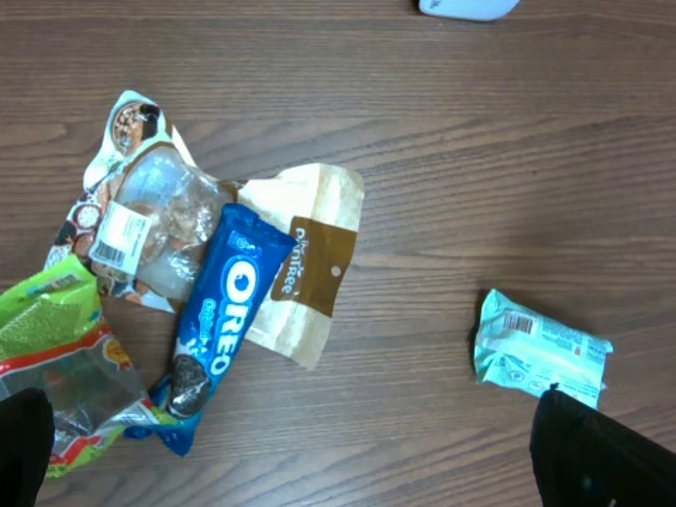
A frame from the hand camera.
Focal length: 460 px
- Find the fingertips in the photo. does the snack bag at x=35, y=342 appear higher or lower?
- higher
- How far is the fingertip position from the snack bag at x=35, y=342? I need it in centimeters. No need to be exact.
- about 27 centimeters
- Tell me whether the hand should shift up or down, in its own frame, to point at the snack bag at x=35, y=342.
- down
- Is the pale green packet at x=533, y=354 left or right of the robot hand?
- right
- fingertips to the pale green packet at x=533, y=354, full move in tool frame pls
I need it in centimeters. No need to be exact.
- right: 21 centimeters / down: 17 centimeters / forward: 24 centimeters
